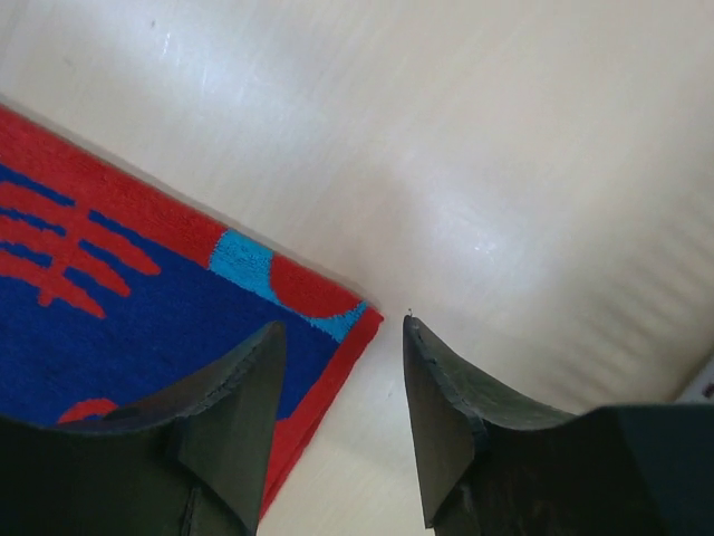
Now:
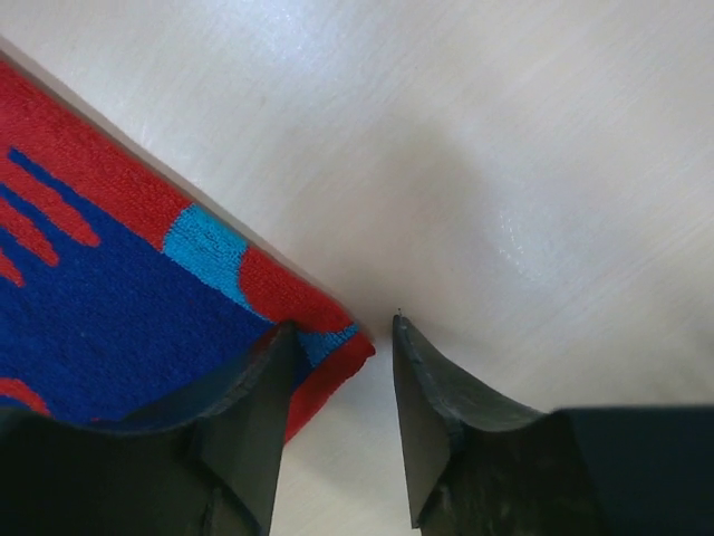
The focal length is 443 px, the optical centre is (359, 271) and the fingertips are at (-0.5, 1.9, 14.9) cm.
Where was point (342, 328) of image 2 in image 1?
[356, 306]
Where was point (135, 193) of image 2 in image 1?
[186, 226]
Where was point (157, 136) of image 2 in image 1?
[201, 187]
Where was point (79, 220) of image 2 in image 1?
[144, 256]
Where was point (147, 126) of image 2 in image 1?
[193, 181]
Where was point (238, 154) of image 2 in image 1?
[261, 191]
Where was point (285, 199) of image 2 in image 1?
[299, 219]
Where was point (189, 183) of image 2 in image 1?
[226, 216]
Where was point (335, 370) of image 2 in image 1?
[355, 342]
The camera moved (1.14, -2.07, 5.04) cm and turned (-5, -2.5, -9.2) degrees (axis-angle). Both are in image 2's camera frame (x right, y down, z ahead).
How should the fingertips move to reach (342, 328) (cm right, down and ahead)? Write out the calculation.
Same point in image 1: (356, 306)
Lens distortion: small
Corrected for the turn = (356, 306) rotated by (5, 2.5, 9.2) degrees = (373, 268)
Disparity in y = 268 - 328 = -60 px
Pixels from centre = 268 - 271 = -3 px
Depth = (focal length * move down - pixels from centre * move ahead) / disparity = (443 * (-2.07) - (-3) * 5.04) / (-60) = (-917.01 - (-15.12)) / (-60) = -901.89 / (-60) = 15.0 cm
Right of the camera = (x - centre x) * depth / focal length = (342 - 359) * 15.0 / 443 = -0.6 cm
Down from the camera = (y - centre y) * depth / focal length = (328 - 271) * 15.0 / 443 = 1.9 cm
From the fingertips = (right, down, depth) - fingertips = (-0.6, 1.9, 15.0) - (-0.5, 1.9, 14.9) = (-0.1, 0.0, 0.1) cm
Between the fingers? yes
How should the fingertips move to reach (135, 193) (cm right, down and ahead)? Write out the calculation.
Same point in image 1: (186, 226)
Lens distortion: small
Corrected for the turn = (186, 226) rotated by (5, 2.5, 9.2) degrees = (218, 162)
Disparity in x = 218 - 135 = 83 px
Pixels from centre = 218 - 359 = -141 px
Depth = (focal length * move right - pixels from centre * move ahead) / disparity = (443 * 1.14 - (-141) * 5.04) / 83 = (505.02 - (-710.64)) / 83 = 1215.66 / 83 = 14.6 cm
Right of the camera = (x - centre x) * depth / focal length = (135 - 359) * 14.6 / 443 = -7.4 cm
Down from the camera = (y - centre y) * depth / focal length = (193 - 271) * 14.6 / 443 = -2.6 cm
From the fingertips = (right, down, depth) - fingertips = (-7.4, -2.6, 14.6) - (-0.5, 1.9, 14.9) = (-6.9, -4.5, -0.3) cm
Between the fingers? no
